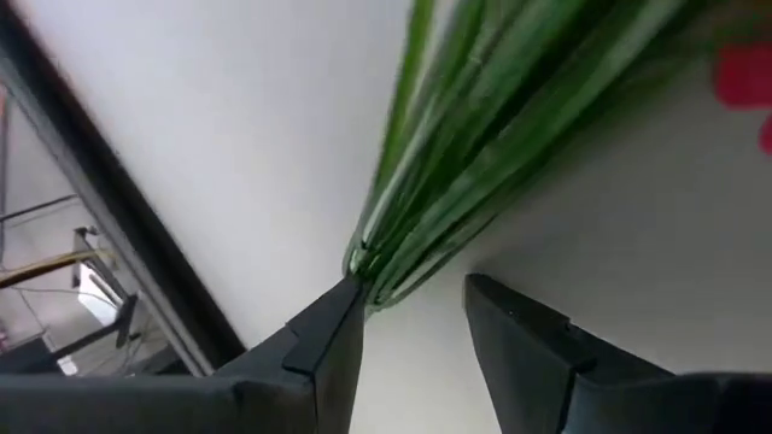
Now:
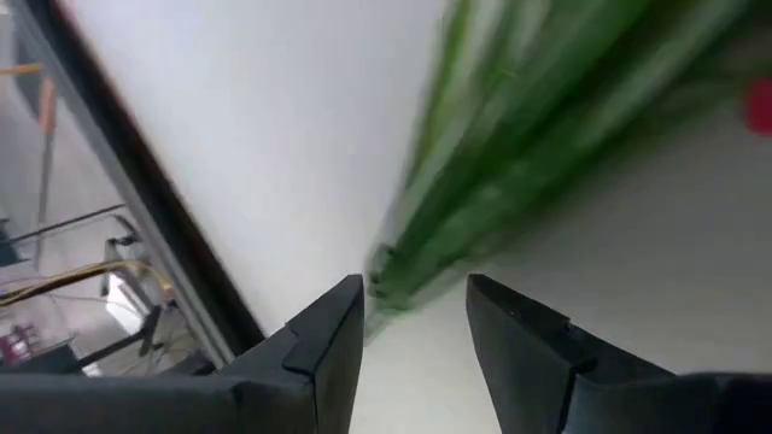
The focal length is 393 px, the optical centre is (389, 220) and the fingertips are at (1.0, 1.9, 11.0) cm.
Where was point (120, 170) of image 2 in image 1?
[71, 159]
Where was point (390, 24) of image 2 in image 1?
out of view
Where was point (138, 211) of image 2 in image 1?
[92, 203]
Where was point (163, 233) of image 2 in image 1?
[121, 226]
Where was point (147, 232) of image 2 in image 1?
[104, 224]
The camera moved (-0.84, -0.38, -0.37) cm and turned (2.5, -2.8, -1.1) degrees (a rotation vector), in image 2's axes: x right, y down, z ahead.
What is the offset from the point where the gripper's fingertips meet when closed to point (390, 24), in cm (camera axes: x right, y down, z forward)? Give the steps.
In image 1: out of view, so can't triangulate
Estimated depth ≈ 10.1 cm
Right of the camera = (x - centre x) * depth / focal length = (390 - 389) * 10.1 / 393 = 0.0 cm
Down from the camera = (y - centre y) * depth / focal length = (24 - 220) * 10.1 / 393 = -5.0 cm
From the fingertips = (right, down, depth) - fingertips = (0.0, -5.0, 10.1) - (1.0, 1.9, 11.0) = (-1.0, -6.9, -0.9) cm
Is that point where the fingertips would close? no
